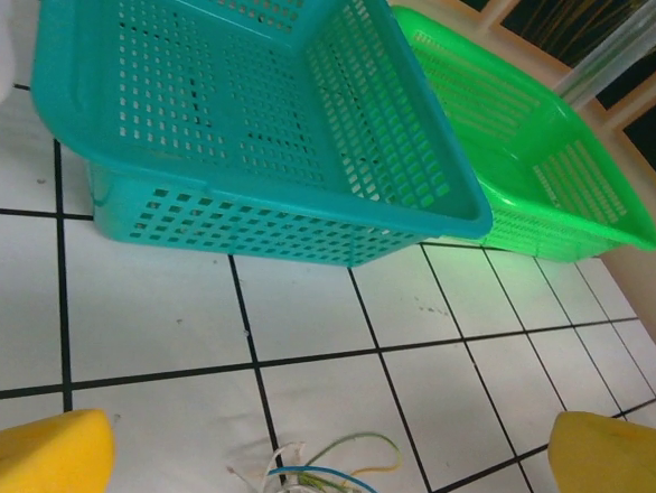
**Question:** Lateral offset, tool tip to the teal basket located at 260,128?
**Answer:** left: 6 cm

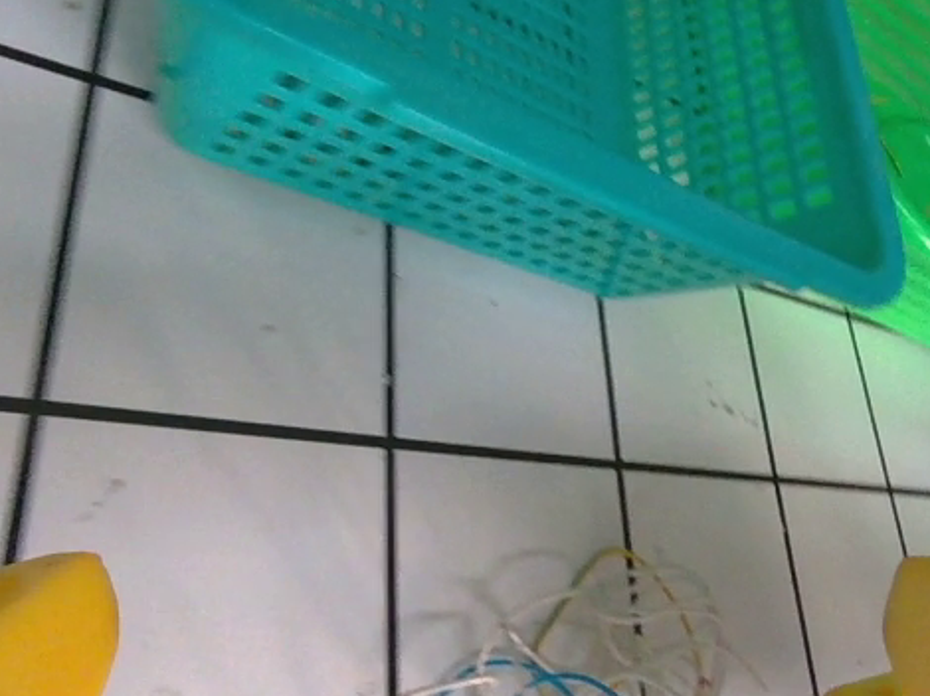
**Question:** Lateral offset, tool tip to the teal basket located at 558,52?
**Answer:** right: 3 cm

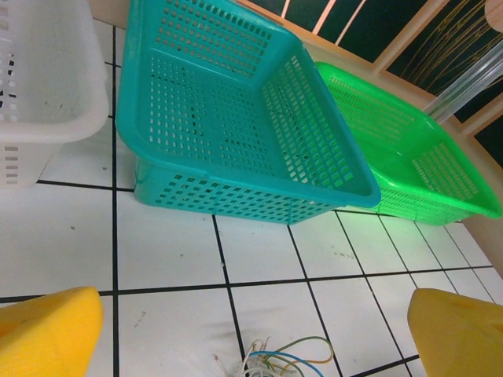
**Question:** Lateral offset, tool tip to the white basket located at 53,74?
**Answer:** left: 16 cm

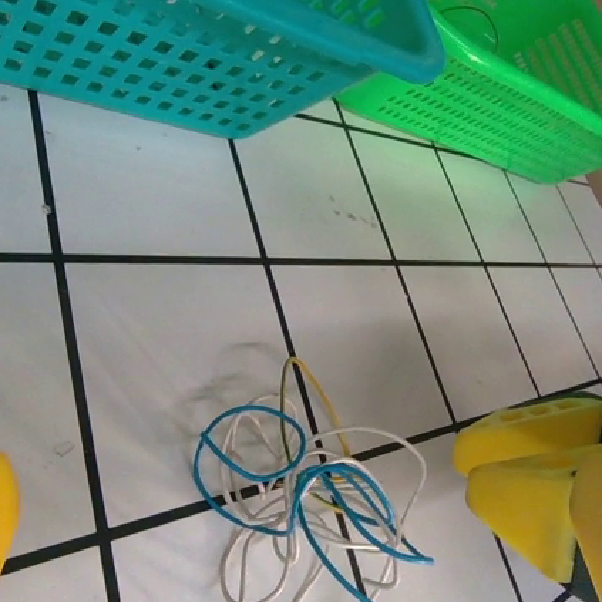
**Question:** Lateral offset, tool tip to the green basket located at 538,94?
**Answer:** right: 15 cm

